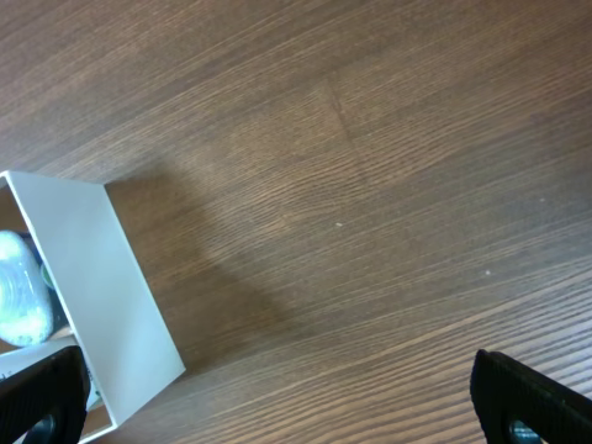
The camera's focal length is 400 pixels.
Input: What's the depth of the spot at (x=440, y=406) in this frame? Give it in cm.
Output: The camera is separated from the spot at (x=440, y=406) by 31.5 cm.
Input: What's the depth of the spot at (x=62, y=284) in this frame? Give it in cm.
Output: The camera is separated from the spot at (x=62, y=284) by 25.9 cm.
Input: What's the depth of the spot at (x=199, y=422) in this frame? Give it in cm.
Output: The camera is separated from the spot at (x=199, y=422) by 34.6 cm.
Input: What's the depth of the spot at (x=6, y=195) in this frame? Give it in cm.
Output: The camera is separated from the spot at (x=6, y=195) by 28.7 cm.
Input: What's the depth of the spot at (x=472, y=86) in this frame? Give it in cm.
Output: The camera is separated from the spot at (x=472, y=86) by 31.3 cm.
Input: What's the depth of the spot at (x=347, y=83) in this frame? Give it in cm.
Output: The camera is separated from the spot at (x=347, y=83) by 32.8 cm.
